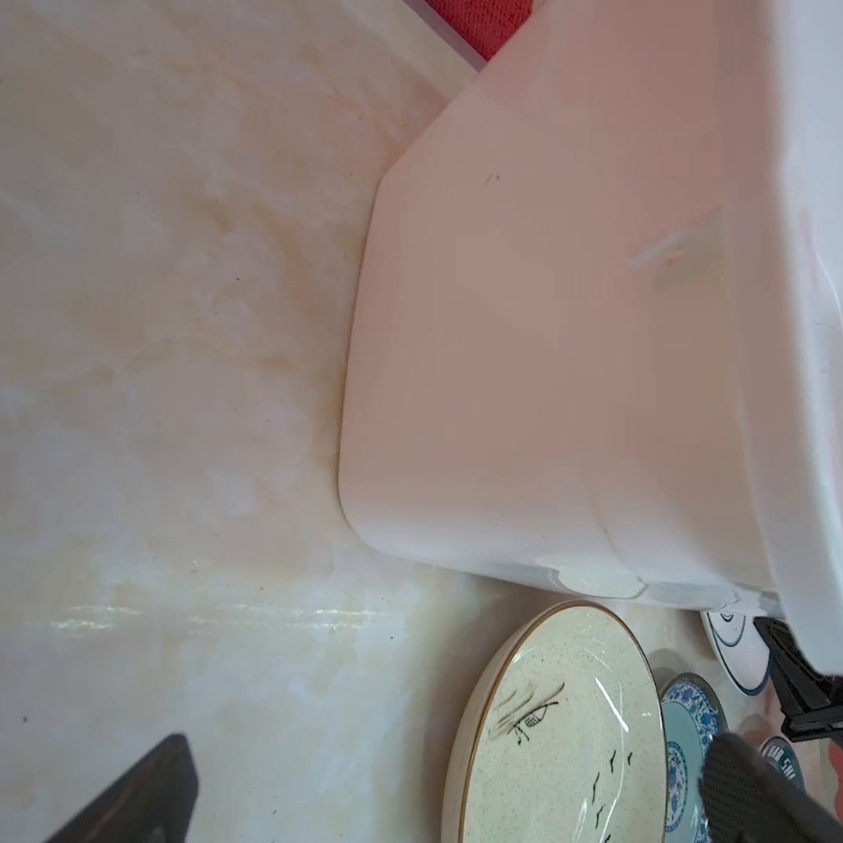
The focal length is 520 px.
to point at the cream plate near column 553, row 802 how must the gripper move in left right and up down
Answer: Right: 54 millimeters, down: 194 millimeters.
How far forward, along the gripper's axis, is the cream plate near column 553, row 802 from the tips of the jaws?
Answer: 112 millimeters.
